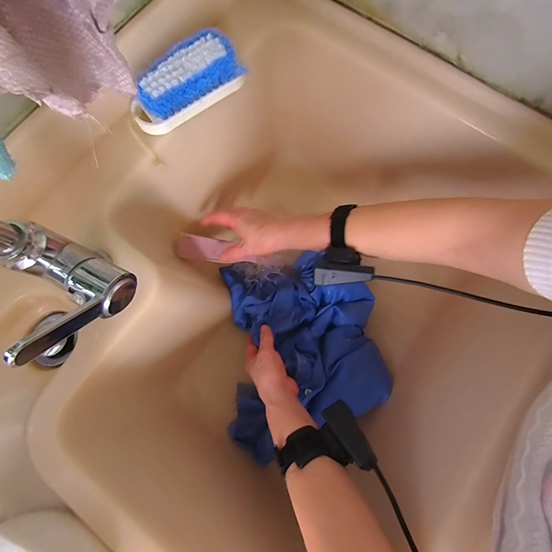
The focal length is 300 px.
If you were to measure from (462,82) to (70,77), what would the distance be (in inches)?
16.90

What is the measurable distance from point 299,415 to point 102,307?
0.823 ft

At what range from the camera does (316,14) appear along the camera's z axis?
40.8 centimetres

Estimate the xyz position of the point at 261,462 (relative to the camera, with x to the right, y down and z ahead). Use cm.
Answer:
(-2.3, 28.9, 45.9)

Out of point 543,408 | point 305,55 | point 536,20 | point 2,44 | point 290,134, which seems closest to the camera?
point 2,44

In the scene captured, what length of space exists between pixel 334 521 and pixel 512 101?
49.4cm

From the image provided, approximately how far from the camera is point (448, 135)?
39.5 centimetres

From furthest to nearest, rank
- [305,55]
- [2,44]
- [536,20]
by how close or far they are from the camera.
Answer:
1. [305,55]
2. [536,20]
3. [2,44]

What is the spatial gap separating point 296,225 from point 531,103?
312 millimetres

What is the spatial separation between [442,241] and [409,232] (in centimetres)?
3.2

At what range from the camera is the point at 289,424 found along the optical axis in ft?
1.14

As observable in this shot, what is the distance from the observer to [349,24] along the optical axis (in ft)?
1.32

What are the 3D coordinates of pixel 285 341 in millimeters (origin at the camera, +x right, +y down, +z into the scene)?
(16, 108, 488)

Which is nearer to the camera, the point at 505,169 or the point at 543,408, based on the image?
the point at 543,408

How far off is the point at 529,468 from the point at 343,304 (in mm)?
311

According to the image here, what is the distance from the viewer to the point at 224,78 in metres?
0.35

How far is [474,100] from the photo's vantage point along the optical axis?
14.61 inches

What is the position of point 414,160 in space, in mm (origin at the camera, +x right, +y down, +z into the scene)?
(215, -179, 461)

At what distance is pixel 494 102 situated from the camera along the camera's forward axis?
1.194 feet

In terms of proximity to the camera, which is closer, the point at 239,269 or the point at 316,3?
the point at 316,3

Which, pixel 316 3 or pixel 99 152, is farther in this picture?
pixel 316 3

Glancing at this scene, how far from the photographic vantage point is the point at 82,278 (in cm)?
25.1

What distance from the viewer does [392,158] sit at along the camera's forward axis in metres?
0.48
